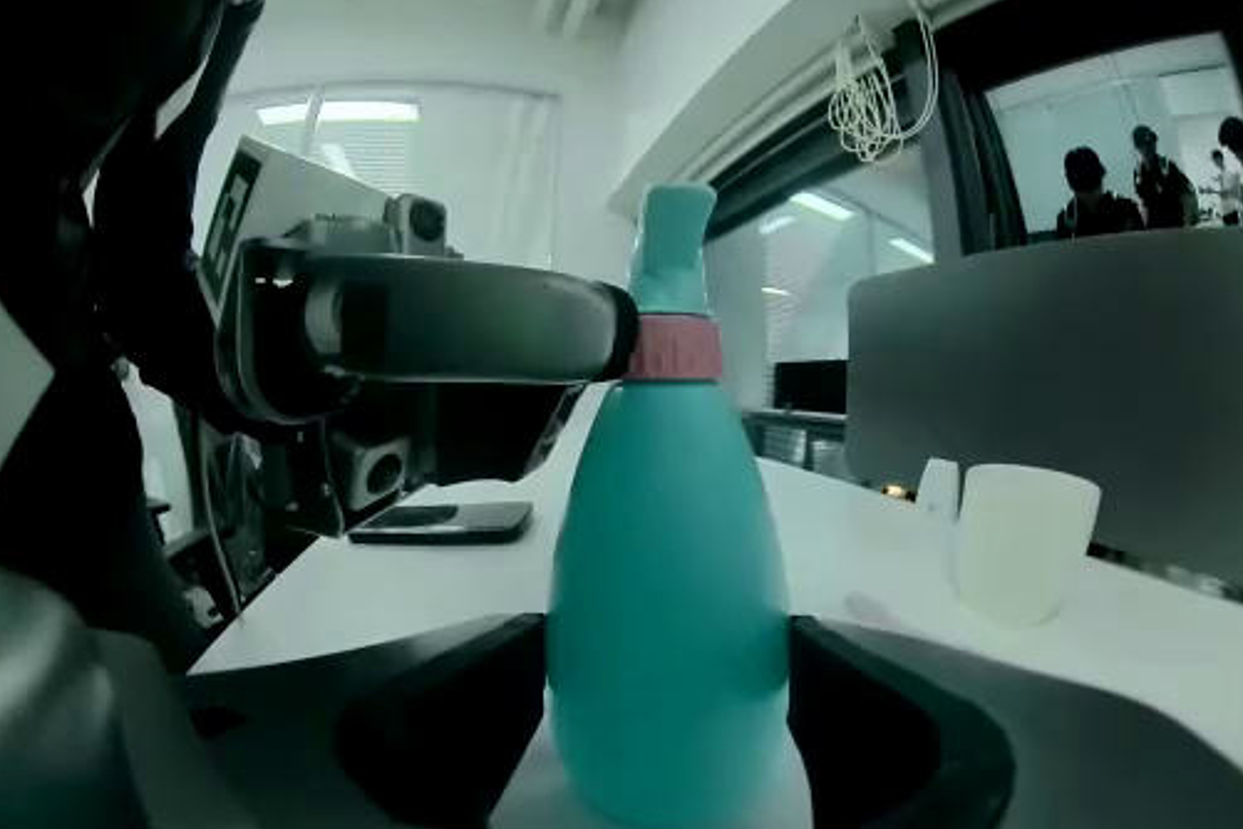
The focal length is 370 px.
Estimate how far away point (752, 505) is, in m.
0.082
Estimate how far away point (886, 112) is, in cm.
57.7
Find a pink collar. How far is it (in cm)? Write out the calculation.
Position in the image: (671, 348)
Edge pixels: (636, 347), (720, 347)
Span in pixels = 720 - 636 = 84 px
Actual span ≈ 2.0 cm
Depth = focal length * actual span / span in pixels = 370 * 2.0 / 84 = 8.8 cm
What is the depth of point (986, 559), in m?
0.166
